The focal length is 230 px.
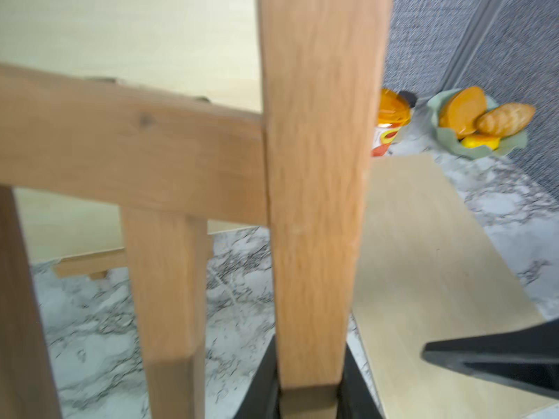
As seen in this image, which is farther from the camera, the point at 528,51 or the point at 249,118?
the point at 528,51

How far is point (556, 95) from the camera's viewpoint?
456 millimetres

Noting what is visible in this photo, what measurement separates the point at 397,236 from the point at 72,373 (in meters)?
0.494

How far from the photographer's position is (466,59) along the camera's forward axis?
604mm

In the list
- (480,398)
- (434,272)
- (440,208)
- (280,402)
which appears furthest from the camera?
(440,208)

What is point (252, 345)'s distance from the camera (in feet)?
1.047

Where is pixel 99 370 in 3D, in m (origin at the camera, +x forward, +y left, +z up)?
(0.310, 0.220, -0.186)

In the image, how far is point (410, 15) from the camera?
1.692 ft

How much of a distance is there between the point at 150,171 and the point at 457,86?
892 millimetres

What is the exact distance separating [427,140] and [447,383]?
0.482 m

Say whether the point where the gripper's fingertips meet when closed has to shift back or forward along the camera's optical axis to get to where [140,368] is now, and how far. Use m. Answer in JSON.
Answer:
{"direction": "forward", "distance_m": 0.215}

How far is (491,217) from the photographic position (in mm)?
427

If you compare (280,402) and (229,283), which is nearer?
(280,402)

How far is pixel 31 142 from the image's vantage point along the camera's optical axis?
52 millimetres

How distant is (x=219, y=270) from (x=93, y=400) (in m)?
0.191

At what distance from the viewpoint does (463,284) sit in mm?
355

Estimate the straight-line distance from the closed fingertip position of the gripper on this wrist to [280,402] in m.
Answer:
0.026

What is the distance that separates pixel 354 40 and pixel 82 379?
1.394ft

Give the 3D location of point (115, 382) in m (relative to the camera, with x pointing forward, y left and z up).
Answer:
(0.302, 0.197, -0.196)

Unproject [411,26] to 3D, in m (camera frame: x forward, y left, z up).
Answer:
(0.536, -0.317, 0.410)

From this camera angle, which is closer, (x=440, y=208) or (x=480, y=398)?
(x=480, y=398)

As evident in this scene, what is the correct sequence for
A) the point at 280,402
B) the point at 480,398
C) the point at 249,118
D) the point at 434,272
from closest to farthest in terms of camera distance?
the point at 249,118
the point at 280,402
the point at 480,398
the point at 434,272

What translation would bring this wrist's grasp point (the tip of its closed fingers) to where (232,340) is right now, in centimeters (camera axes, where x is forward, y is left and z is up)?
(22.9, 7.2, -11.5)

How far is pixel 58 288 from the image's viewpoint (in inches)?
14.43

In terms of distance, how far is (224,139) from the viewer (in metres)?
0.047

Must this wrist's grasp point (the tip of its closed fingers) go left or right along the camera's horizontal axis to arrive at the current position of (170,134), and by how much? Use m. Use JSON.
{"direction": "left", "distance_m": 0.031}

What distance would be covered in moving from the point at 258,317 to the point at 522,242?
501 mm
